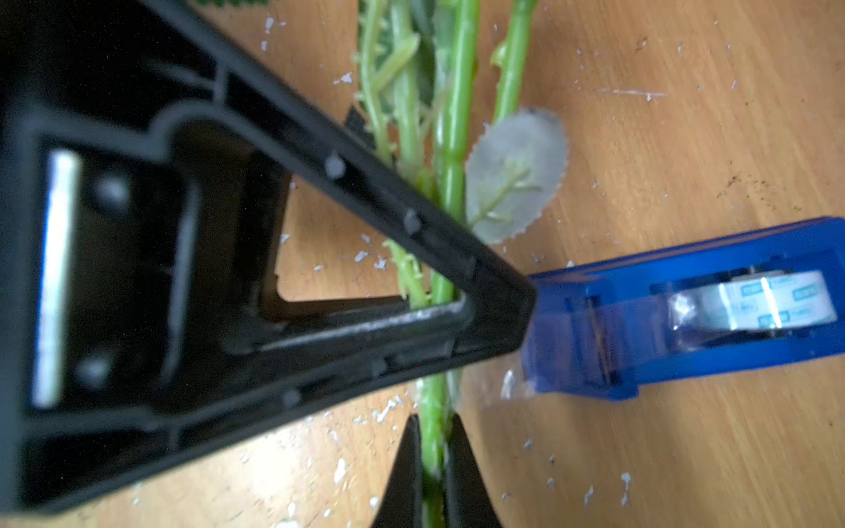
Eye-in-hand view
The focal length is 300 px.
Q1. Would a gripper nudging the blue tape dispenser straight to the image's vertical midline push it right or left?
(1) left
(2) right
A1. (1) left

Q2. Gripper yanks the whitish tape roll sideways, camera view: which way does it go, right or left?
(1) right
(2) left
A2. (2) left

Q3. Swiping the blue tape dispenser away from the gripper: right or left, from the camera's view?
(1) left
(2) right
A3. (2) right

